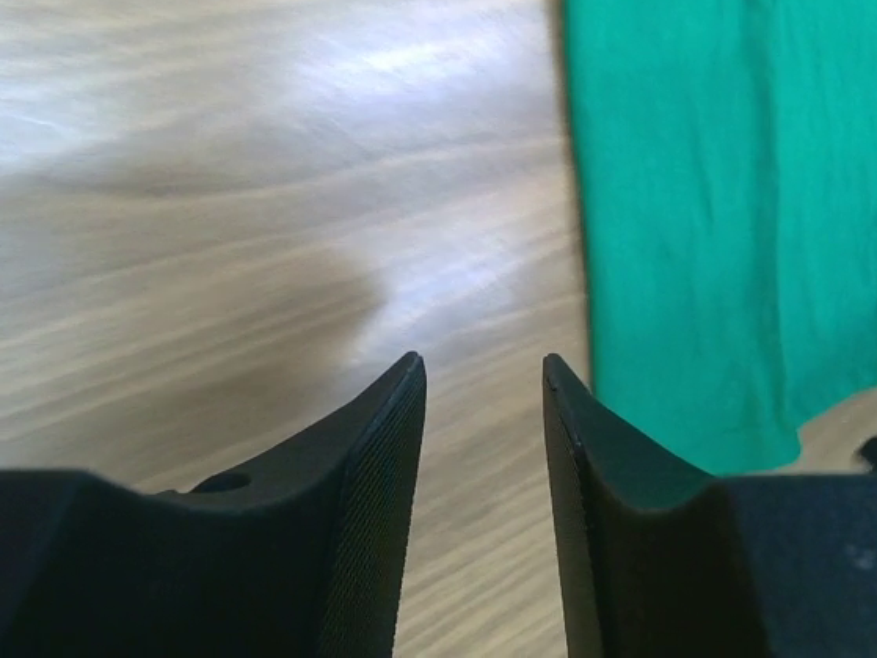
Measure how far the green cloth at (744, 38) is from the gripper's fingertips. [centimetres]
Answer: 18.8 cm
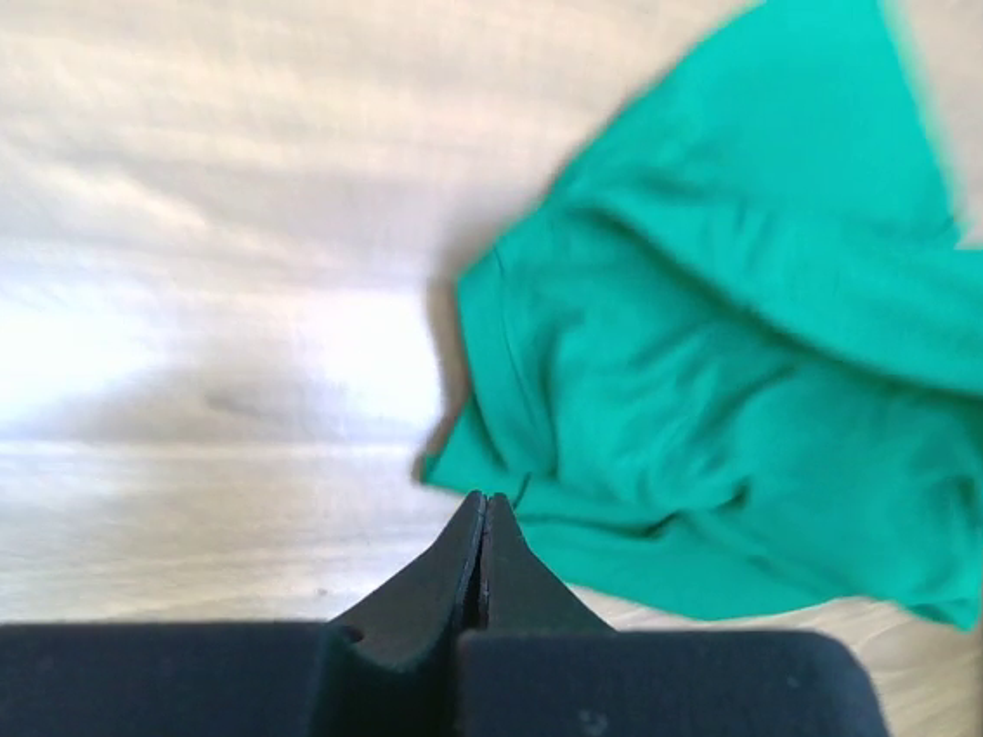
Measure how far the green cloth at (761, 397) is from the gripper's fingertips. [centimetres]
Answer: 19.8 cm
